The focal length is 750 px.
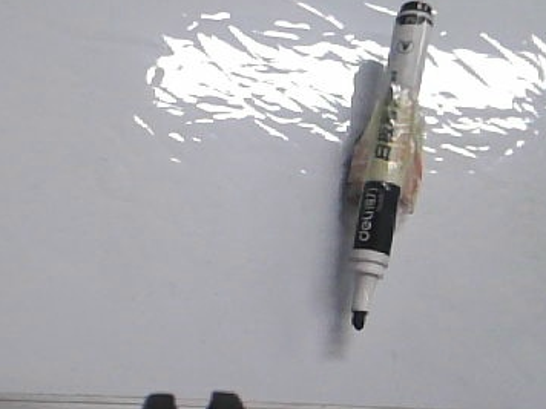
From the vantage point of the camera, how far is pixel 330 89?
33.4 centimetres

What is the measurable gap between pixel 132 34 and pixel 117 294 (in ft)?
0.370

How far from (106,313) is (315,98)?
129mm

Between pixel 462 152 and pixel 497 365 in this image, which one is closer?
pixel 497 365

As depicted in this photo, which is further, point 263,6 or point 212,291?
point 263,6

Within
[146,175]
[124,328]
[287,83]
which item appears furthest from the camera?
[287,83]

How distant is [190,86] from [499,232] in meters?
0.144

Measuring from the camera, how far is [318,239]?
310 millimetres

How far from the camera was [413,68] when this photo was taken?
12.33 inches

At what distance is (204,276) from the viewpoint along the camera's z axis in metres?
0.294

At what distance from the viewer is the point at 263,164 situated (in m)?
0.315

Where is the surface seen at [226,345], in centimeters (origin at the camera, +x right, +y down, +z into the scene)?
(-1.8, 5.4, 28.7)

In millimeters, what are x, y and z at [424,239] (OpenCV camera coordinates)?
(62, 15, 322)

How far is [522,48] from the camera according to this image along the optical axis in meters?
0.364

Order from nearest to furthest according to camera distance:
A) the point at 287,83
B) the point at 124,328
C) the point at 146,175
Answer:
the point at 124,328
the point at 146,175
the point at 287,83

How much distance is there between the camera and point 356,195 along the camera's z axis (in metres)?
0.308

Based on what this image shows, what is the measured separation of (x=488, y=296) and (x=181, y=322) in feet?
0.420

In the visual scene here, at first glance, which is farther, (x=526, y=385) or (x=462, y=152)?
(x=462, y=152)

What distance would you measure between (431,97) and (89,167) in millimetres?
153

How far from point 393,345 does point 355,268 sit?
0.037 meters

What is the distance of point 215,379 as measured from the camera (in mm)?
283

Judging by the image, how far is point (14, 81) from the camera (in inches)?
11.81

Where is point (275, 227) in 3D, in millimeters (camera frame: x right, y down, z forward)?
(1, 9, 308)
